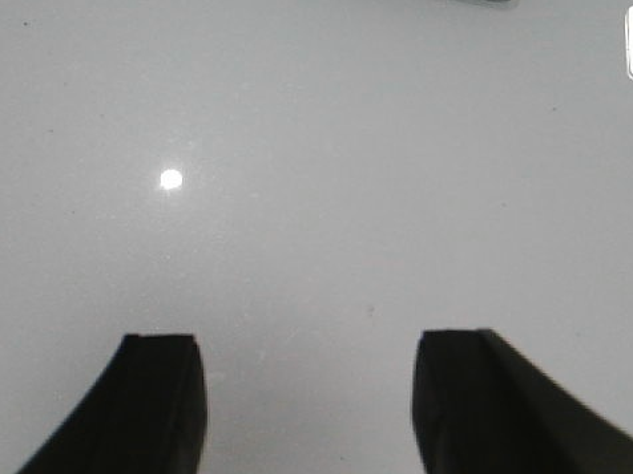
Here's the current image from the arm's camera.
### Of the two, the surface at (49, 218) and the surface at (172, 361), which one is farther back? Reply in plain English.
Of the surface at (49, 218) and the surface at (172, 361), the camera is farther from the surface at (49, 218).

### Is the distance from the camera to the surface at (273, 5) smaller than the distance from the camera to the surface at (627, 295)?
no

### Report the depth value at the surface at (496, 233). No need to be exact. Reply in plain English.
The depth at the surface at (496, 233) is 373 millimeters.

